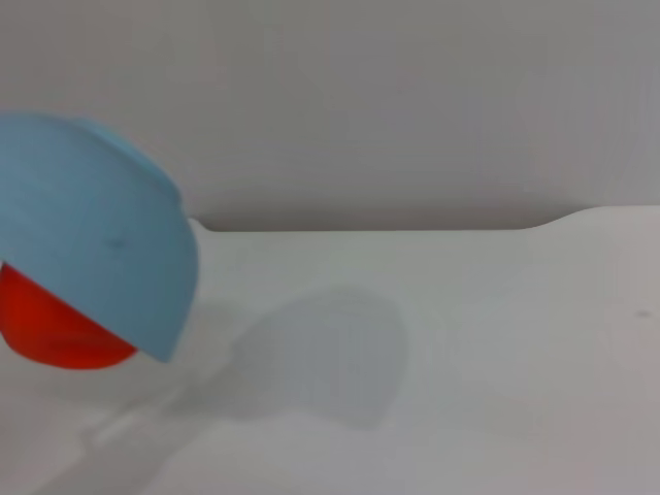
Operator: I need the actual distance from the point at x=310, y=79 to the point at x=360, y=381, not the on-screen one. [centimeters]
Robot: Around 23.9 centimetres
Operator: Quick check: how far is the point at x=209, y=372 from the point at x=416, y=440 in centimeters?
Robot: Around 17.8 centimetres
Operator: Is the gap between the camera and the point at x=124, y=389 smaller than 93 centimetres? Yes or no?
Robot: Yes
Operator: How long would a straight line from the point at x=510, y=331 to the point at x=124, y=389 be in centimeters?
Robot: Around 30.2 centimetres
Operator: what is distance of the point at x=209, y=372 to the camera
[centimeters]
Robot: Around 48.8 centimetres
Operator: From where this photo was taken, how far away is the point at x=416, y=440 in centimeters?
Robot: Around 39.2 centimetres
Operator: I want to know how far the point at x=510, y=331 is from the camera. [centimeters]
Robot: Around 43.9 centimetres
